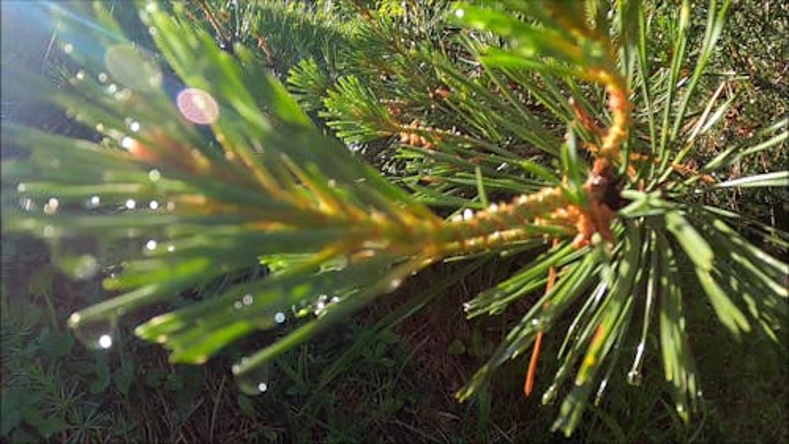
Identify whichever of the point at (769, 8) and the orange-tipped needle at (537, 343) lies farther from the camera. Answer: The point at (769, 8).
camera to the point at (584, 127) distance pls Answer: 47 cm.
If I'm looking through this camera, how far away is the point at (163, 149)? Answer: 36 cm.
Can you tell how far the point at (748, 16) is from the camera? Answer: 54 cm.
